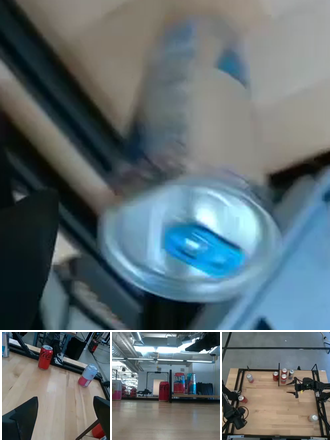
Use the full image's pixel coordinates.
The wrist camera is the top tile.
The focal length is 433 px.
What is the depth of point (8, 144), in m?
0.279
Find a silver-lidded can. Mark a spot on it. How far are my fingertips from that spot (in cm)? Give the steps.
Where the fingertips would meet: pixel (187, 206), depth ≈ 11.0 cm
Silver-lidded can: pixel (186, 234), depth ≈ 13.8 cm
Ahead = object depth - fingertip depth = 13.8 - 11.0 = 2.8 cm
Right of the fingertips ≈ 0.3 cm
Down from the fingertips ≈ 1.4 cm
Straight-line distance = √(ahead² + right² + down²) = √(2.8² + 0.3² + 1.4²) = 3.1 cm
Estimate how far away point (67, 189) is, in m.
0.309
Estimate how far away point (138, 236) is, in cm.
14.1
